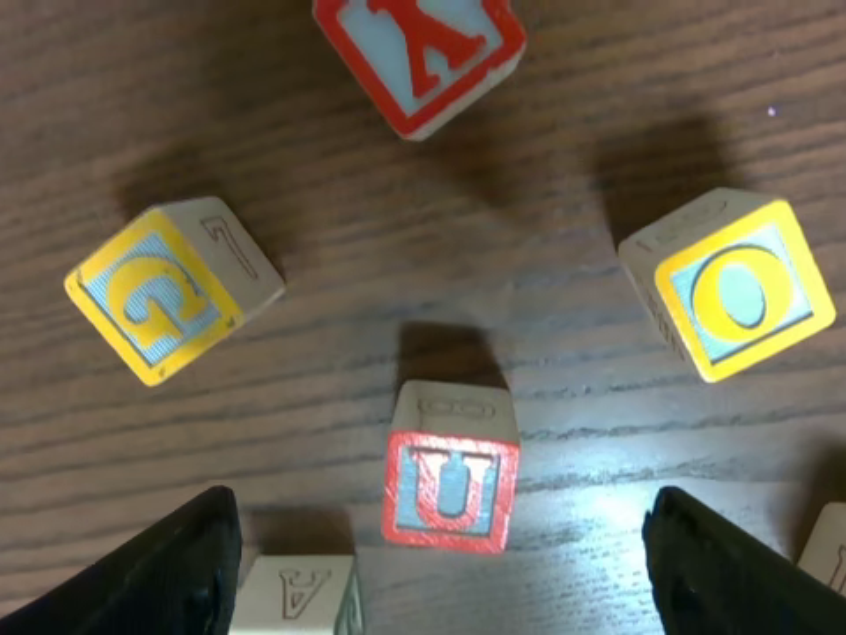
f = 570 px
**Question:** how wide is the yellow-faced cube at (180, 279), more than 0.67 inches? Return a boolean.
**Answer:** true

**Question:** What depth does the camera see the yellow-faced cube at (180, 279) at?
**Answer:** 4.8 inches

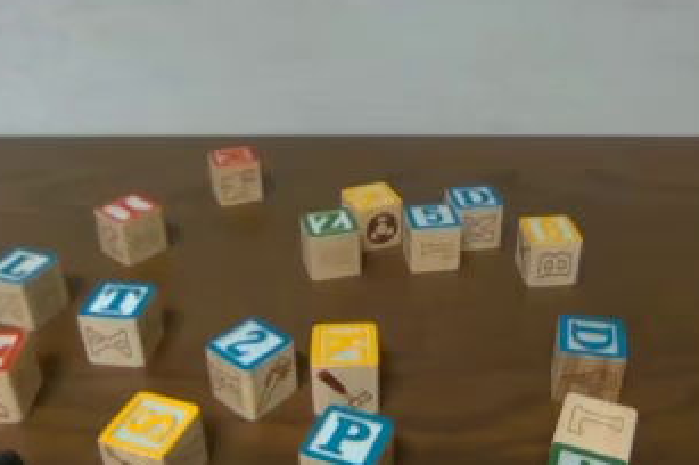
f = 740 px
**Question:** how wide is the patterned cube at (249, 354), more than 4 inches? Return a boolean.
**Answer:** false

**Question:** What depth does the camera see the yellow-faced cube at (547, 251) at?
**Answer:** 16.8 inches

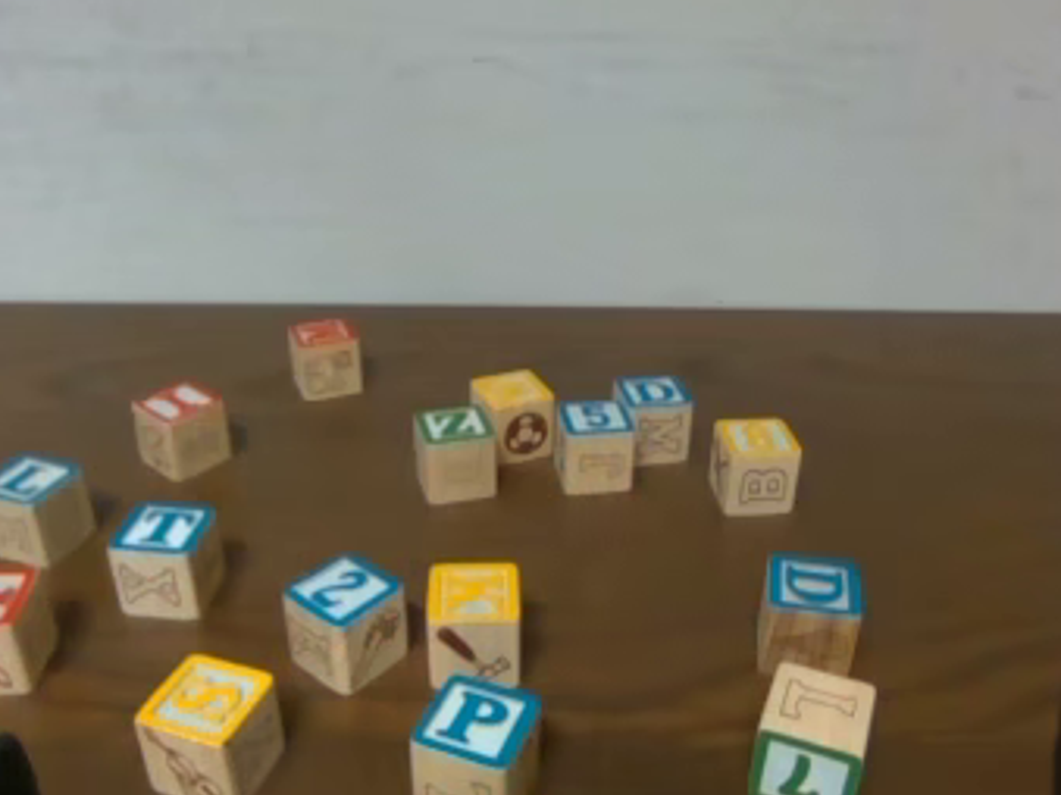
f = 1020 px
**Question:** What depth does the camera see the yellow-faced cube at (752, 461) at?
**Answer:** 16.7 inches

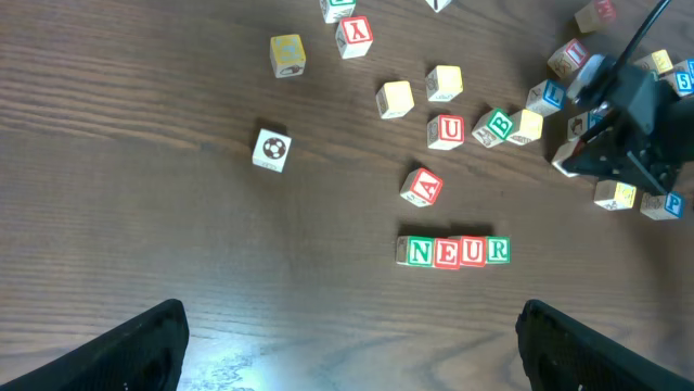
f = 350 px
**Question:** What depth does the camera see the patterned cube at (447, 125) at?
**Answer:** 15.2 inches

